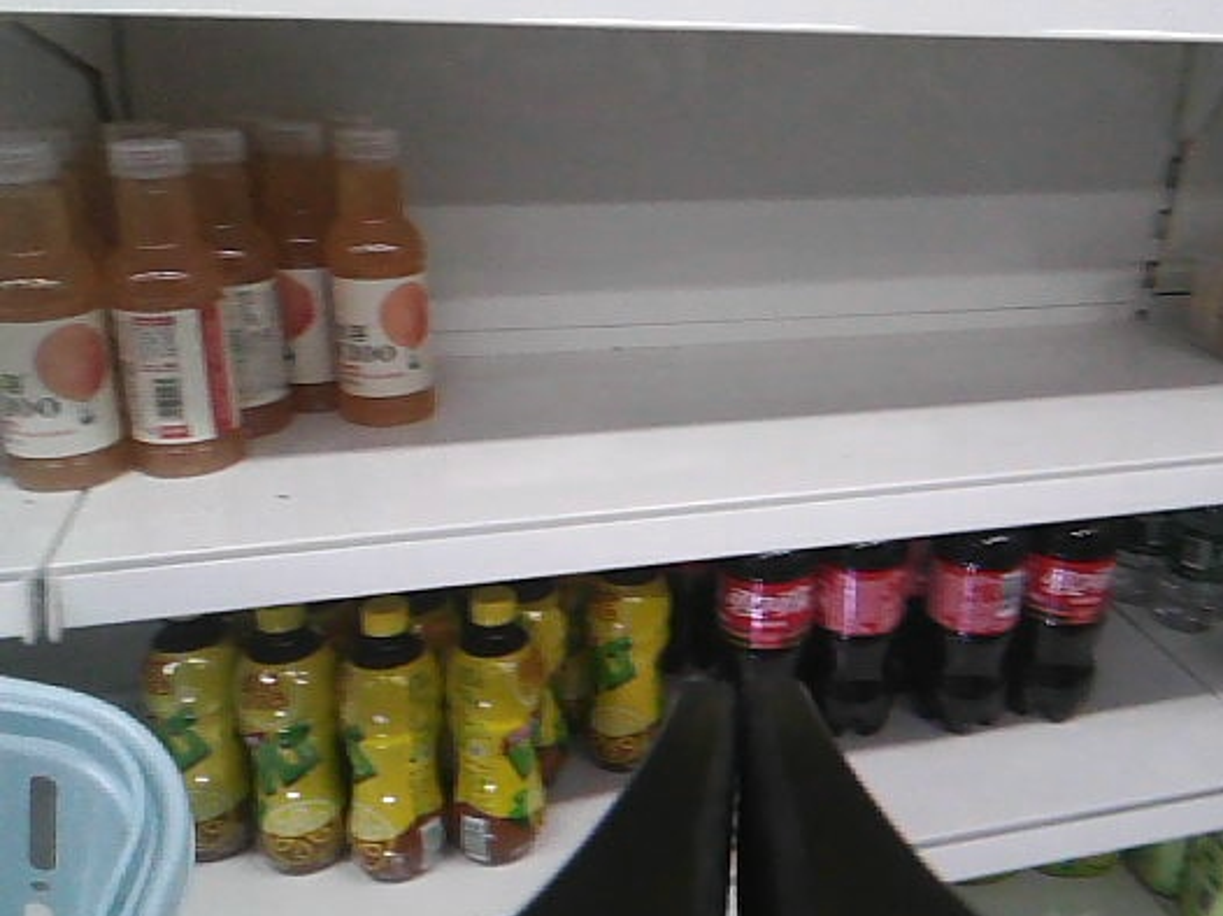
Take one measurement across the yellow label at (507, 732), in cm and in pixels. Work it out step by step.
Physical span ~ 5.3 cm
Edge pixels: (457, 736), (535, 731)
Span in pixels = sqrt((535 - 457)**2 + (736 - 731)**2) = 78 px
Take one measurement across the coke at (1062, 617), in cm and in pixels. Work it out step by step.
Physical span ~ 6.6 cm
Edge pixels: (1025, 610), (1100, 625)
Span in pixels = sqrt((1100 - 1025)**2 + (625 - 610)**2) = 76 px
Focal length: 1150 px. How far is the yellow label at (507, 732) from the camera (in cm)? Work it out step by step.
Depth = focal length * physical span / span in pixels = 1150 * 5.3 / 78 = 78.1 cm
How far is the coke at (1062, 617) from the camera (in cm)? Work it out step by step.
Depth = focal length * physical span / span in pixels = 1150 * 6.6 / 76 = 99.9 cm
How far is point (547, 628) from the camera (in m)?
0.824
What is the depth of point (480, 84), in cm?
89.1
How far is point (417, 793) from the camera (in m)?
0.789
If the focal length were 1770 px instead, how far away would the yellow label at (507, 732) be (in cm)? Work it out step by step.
Depth = focal length * physical span / span in pixels = 1770 * 5.3 / 78 = 120.3 cm
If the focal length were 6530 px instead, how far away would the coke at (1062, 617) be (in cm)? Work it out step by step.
Depth = focal length * physical span / span in pixels = 6530 * 6.6 / 76 = 567.1 cm
